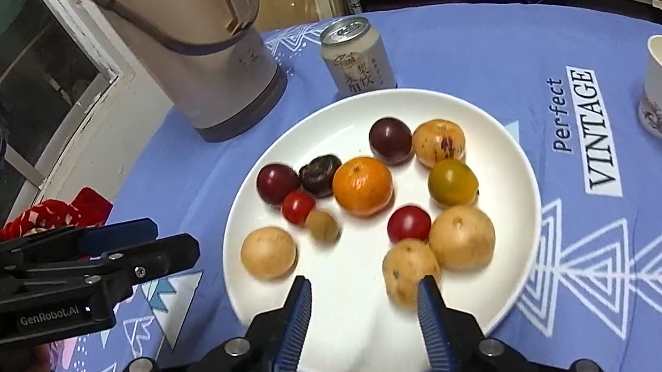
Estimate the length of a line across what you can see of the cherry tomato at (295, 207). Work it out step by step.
Physical span ≈ 2.9 cm
Edges: (287, 221), (306, 192)
Span in the image = √((306 - 287)² + (221 - 192)²) = 35 px
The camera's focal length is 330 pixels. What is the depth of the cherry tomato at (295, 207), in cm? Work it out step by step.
Distance from the camera = focal length · physical span / span in the image = 330 · 2.9 / 35 = 27.3 cm
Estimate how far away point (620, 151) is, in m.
0.228
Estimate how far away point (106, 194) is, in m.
1.003
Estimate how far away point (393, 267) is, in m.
0.207
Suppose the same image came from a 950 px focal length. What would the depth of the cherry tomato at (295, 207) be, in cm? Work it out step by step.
Distance from the camera = focal length · physical span / span in the image = 950 · 2.9 / 35 = 78.7 cm
